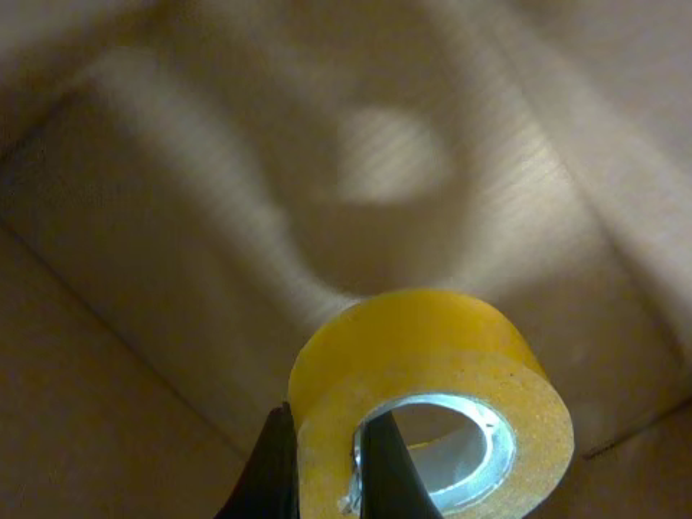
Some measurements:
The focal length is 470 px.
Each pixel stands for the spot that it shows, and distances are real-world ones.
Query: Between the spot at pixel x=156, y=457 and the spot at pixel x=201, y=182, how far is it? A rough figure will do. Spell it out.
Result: eight centimetres
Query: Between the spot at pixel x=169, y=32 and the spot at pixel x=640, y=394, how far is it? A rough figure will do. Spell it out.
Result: seventeen centimetres
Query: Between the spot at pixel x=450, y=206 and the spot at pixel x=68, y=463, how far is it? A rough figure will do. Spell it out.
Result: eleven centimetres
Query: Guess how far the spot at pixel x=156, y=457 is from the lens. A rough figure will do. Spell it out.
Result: thirteen centimetres
